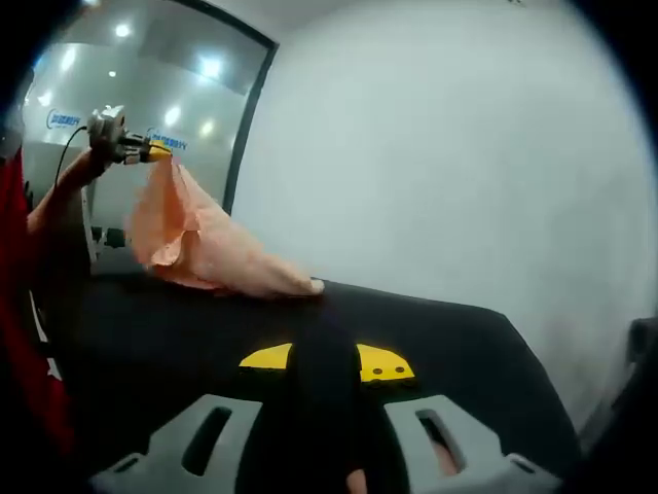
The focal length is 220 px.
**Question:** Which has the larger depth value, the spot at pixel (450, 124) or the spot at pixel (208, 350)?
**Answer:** The spot at pixel (450, 124), it's more distant.

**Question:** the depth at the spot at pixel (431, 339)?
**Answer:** I'd say 27.3 cm.

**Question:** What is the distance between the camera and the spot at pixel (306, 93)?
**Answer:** Depth: 87.3 cm.

